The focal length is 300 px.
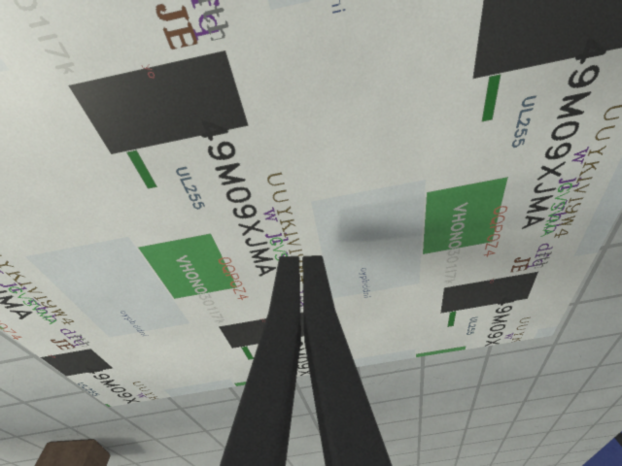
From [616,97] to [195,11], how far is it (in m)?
0.14

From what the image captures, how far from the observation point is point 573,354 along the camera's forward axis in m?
0.21

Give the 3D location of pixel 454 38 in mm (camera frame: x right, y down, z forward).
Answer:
(42, -57, 87)

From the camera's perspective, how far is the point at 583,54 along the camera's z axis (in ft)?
0.30

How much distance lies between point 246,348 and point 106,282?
0.08 metres

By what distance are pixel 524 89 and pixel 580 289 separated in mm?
128

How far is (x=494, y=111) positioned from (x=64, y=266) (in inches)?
7.03

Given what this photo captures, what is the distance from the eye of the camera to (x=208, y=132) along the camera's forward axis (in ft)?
0.32

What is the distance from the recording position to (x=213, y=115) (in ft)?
0.31

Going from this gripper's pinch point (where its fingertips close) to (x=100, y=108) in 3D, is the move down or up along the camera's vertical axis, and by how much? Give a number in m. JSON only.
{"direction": "up", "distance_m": 0.053}

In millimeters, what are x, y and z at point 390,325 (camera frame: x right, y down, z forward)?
(45, 53, 170)

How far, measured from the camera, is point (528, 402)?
250 millimetres

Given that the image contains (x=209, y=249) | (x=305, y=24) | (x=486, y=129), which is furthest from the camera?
(x=209, y=249)

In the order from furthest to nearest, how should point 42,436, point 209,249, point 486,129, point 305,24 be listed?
1. point 42,436
2. point 209,249
3. point 486,129
4. point 305,24

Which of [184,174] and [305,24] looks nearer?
[305,24]

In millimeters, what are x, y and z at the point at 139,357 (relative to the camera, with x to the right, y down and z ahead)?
(-99, 72, 172)

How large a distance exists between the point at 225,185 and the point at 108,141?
0.129 ft

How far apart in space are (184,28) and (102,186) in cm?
6.2

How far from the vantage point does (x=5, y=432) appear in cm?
21.7

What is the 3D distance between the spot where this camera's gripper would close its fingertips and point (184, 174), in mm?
55

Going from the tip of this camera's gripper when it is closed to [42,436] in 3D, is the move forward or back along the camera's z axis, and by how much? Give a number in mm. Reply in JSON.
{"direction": "forward", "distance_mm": 119}

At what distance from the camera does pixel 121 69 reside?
8.6cm

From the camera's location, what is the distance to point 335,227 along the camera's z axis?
0.411 ft

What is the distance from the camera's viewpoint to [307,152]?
0.10 m

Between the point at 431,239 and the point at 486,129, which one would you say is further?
the point at 431,239

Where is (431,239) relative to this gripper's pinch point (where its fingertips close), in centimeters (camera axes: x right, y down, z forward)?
(5.7, -1.2, 2.7)
